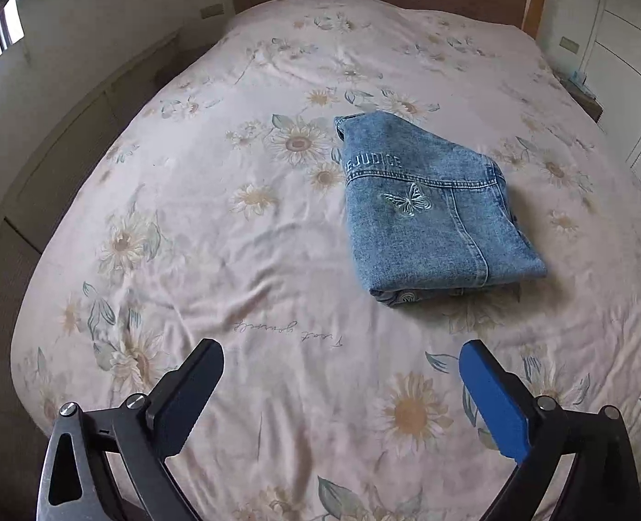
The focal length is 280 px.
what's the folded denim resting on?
the floral bedspread
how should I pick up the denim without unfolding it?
grip all layers together, lift slowly
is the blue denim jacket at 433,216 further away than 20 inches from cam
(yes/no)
no
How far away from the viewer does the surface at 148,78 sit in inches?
47.6 inches
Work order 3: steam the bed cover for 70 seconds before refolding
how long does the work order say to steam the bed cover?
70 seconds
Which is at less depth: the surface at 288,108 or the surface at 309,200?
the surface at 309,200
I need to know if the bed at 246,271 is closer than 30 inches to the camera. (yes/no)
yes
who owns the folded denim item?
can't tell from the photo
